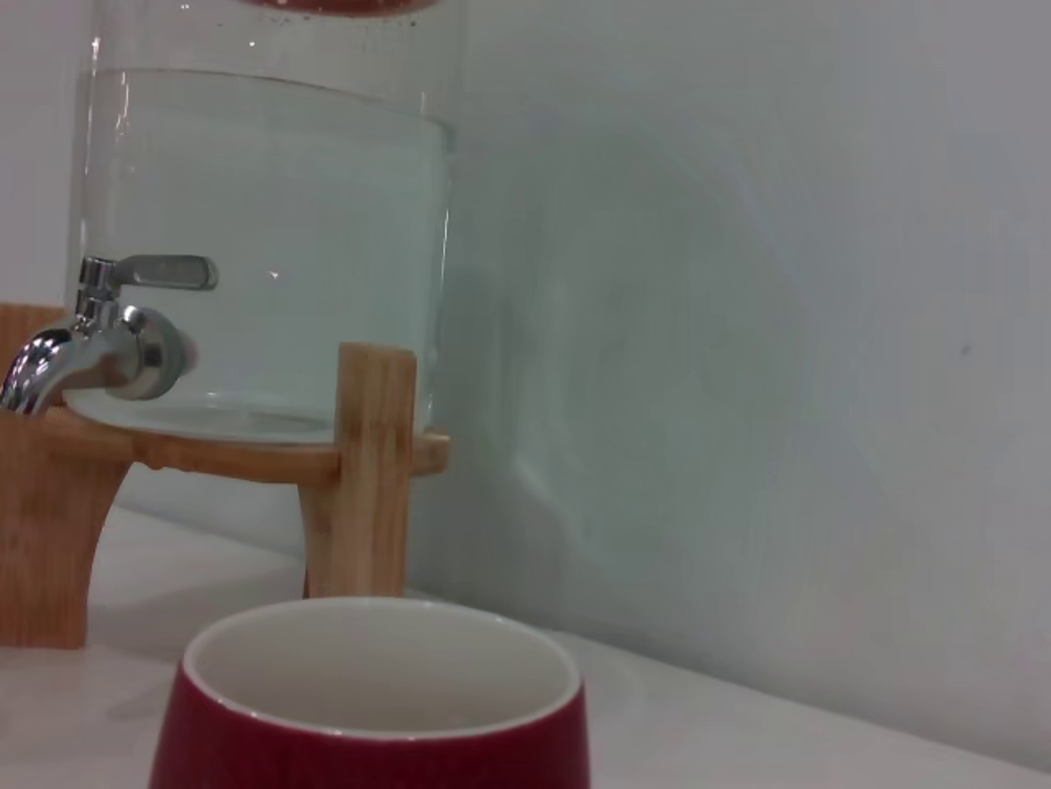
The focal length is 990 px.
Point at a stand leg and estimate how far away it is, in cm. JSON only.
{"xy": [355, 518], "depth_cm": 36.1}
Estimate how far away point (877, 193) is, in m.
0.42
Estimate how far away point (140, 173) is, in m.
0.36
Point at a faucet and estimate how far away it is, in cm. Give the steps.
Pixel: (125, 352)
Endpoints: (106, 259), (110, 392)
Apparent span = √((110 − 106)² + (392 − 259)²) = 133 px
Actual span ≈ 4.6 cm
Distance = focal length × actual span / apparent span = 990 × 4.6 / 133 = 34.2 cm
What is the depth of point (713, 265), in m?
0.46
